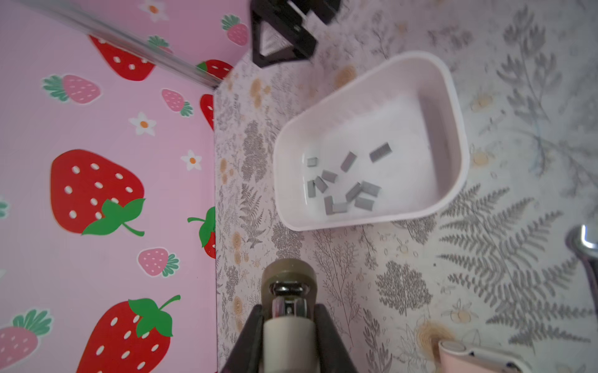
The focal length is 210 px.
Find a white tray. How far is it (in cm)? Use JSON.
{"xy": [397, 106], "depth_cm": 27.8}
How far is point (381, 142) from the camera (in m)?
0.292
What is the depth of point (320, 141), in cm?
36.5
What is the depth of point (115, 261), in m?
0.483
